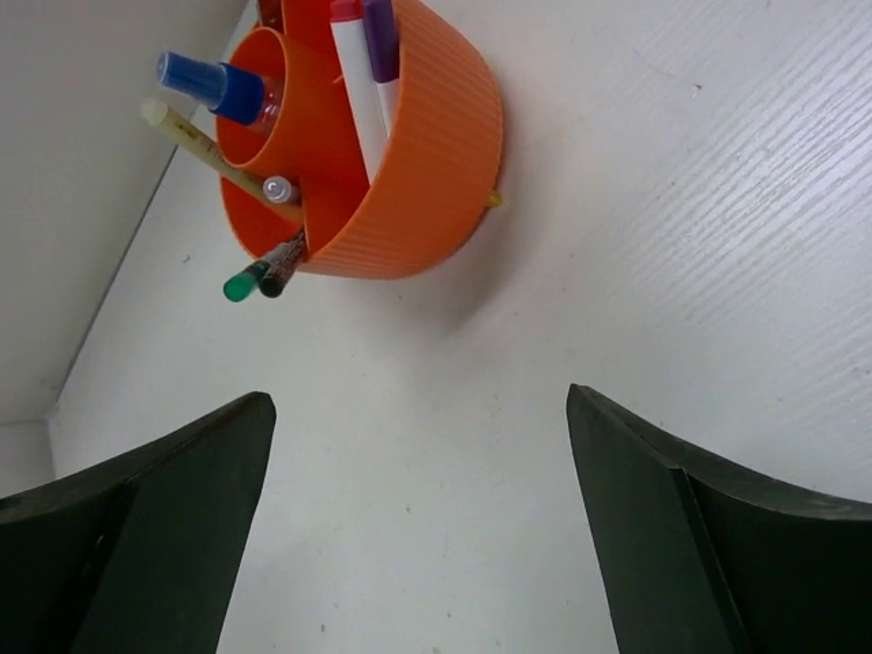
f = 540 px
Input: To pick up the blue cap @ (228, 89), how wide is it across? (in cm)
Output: Probably around 1.7 cm.
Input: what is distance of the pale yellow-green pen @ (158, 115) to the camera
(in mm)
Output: It's 232 mm away.
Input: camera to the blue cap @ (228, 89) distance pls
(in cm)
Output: It's roughly 22.6 cm from the lens.
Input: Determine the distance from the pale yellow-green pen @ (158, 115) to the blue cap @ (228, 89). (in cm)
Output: Looks like 3.4 cm.
